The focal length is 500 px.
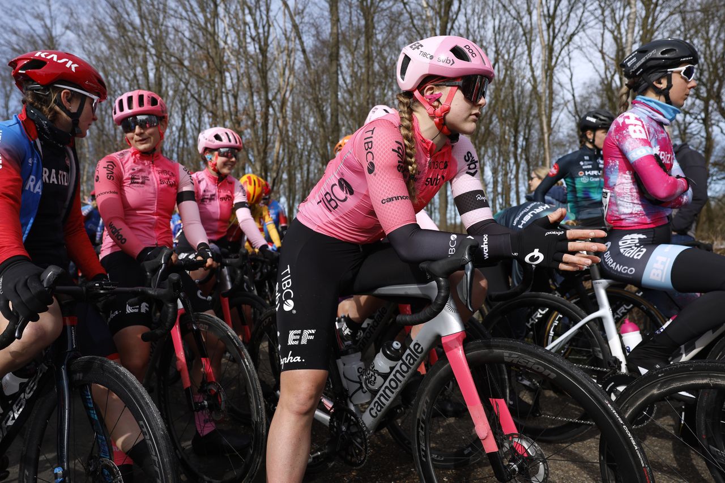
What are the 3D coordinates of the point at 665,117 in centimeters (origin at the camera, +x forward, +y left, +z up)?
(293, -177, 72)

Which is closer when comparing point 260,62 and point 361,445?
point 361,445

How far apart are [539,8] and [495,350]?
1410 centimetres

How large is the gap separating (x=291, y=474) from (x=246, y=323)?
244 cm

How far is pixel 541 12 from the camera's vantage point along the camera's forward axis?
13.8 meters

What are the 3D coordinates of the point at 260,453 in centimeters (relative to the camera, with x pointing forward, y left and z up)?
(261, 53, -110)

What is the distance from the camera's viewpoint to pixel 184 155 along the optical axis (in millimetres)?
23359

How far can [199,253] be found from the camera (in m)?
3.10

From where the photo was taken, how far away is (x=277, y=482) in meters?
2.11

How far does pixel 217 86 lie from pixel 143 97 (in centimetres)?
717

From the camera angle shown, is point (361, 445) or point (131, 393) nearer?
point (131, 393)

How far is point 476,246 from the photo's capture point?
188 centimetres

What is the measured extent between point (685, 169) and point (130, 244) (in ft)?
15.2

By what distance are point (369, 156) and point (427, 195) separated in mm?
490

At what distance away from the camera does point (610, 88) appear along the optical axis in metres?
17.7

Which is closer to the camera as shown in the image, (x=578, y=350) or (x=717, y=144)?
(x=578, y=350)

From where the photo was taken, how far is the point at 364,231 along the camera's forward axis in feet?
7.55

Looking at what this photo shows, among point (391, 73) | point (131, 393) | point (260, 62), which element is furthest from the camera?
point (391, 73)

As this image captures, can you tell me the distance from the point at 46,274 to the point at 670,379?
2384 mm

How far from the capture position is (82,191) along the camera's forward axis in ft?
85.0

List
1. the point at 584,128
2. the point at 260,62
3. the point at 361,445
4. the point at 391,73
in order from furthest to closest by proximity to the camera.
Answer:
the point at 391,73 > the point at 260,62 > the point at 584,128 > the point at 361,445

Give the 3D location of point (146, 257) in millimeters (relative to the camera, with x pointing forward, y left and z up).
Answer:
(3021, 1301, -99)

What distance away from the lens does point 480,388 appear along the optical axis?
2090mm
